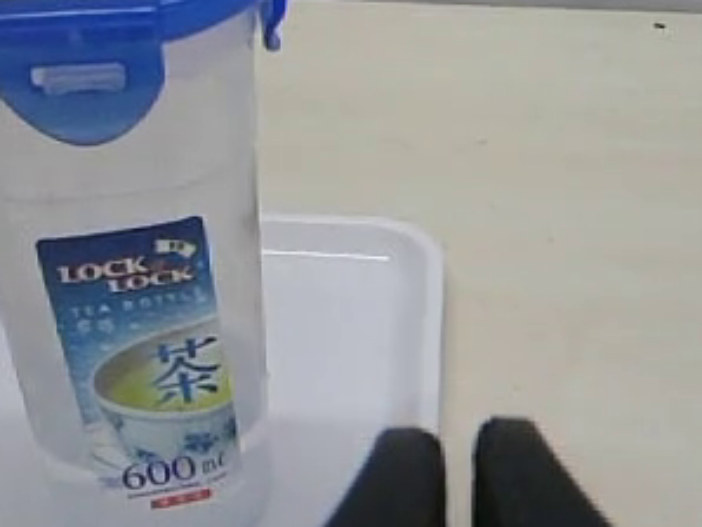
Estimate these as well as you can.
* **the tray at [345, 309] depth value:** 44.2 cm
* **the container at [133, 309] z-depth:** 28.0 cm
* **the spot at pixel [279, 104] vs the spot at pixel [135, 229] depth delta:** 31.5 cm
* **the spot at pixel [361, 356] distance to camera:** 42.0 cm
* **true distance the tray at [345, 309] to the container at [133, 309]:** 17.0 cm
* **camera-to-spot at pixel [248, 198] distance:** 28.3 cm
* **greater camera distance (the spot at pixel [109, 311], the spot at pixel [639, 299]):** the spot at pixel [639, 299]
